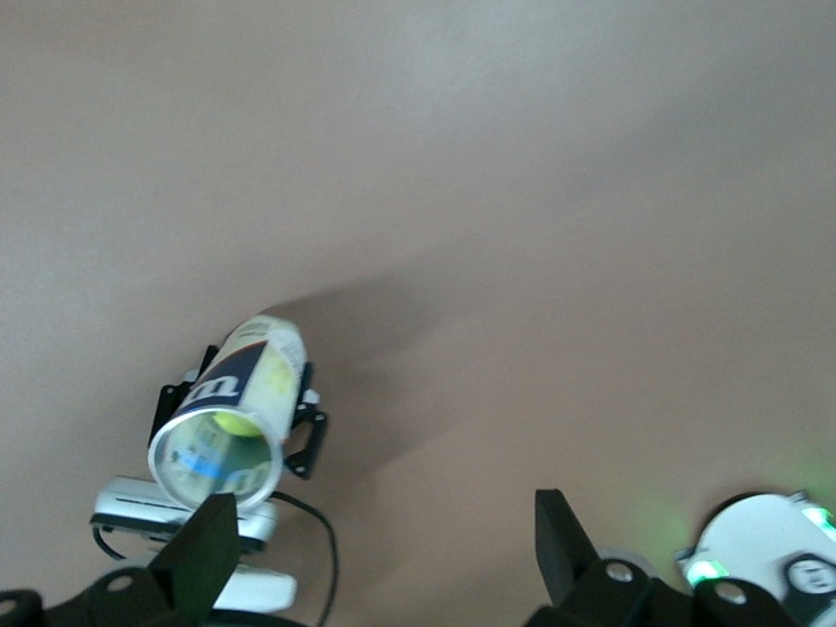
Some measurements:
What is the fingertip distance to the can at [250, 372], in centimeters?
22.0 centimeters
